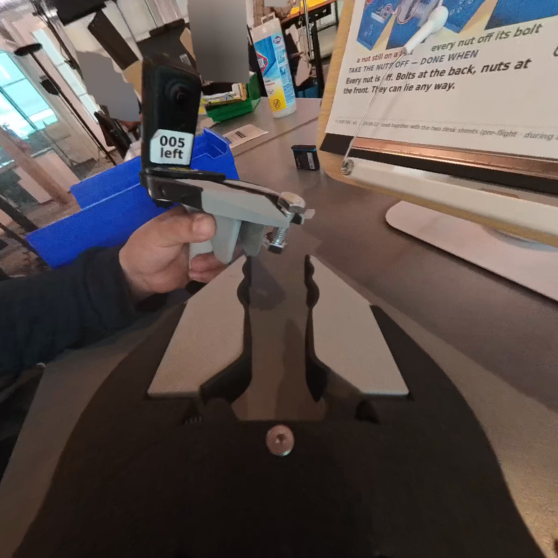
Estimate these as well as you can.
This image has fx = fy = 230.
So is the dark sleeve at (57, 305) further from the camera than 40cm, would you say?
Nope.
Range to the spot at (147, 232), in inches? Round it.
The camera is 8in from the spot at (147, 232).
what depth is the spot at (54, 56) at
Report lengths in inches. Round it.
It's about 171in away.
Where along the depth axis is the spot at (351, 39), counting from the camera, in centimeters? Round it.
Approximately 19cm.
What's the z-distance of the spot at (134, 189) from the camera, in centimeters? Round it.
30cm.
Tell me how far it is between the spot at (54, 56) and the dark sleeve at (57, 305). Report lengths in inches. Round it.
About 277in apart.
